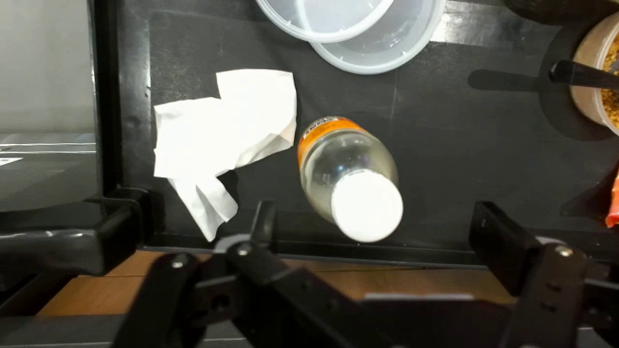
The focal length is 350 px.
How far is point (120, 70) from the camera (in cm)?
29.3
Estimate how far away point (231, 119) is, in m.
0.290
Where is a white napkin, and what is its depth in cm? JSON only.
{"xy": [218, 133], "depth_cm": 29.5}
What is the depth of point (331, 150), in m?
0.212
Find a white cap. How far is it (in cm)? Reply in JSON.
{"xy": [366, 198], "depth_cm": 17.1}
